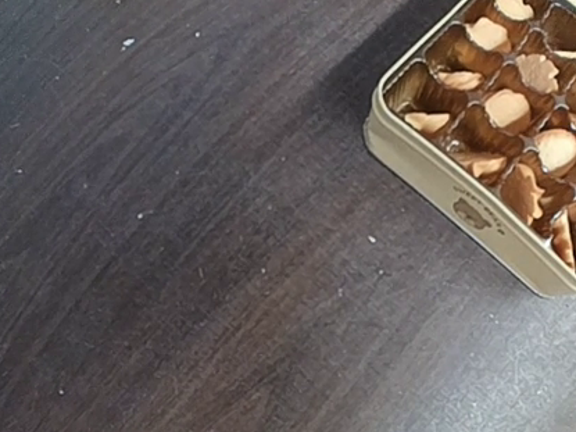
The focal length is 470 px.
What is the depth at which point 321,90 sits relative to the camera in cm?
32.1

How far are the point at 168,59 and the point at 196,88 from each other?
0.119 feet

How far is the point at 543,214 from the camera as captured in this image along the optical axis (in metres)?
0.26

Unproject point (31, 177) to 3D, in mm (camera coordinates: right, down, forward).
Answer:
(-190, -33, 312)

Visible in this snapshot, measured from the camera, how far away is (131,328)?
0.930 ft

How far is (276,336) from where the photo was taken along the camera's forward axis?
28.0cm

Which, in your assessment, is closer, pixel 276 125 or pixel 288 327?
pixel 288 327

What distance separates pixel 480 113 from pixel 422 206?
0.07 metres

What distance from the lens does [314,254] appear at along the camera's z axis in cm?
29.2

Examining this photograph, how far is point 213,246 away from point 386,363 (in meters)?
0.13

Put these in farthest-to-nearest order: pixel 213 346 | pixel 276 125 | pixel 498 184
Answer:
pixel 276 125, pixel 213 346, pixel 498 184

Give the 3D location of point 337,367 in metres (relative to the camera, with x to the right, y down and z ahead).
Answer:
(0.030, 0.093, 0.275)

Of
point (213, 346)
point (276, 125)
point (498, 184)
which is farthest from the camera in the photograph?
point (276, 125)

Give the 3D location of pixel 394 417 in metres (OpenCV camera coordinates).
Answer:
(0.066, 0.124, 0.265)

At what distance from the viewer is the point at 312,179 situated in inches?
11.99

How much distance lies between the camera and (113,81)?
32.9cm

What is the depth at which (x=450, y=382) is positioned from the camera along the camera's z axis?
27.0 cm

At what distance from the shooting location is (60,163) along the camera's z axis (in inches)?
12.35

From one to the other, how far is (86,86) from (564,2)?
0.36m

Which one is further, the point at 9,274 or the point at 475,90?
the point at 9,274

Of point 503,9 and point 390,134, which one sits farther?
point 503,9

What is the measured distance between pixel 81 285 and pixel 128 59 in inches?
6.75

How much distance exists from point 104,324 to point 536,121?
31.0 cm
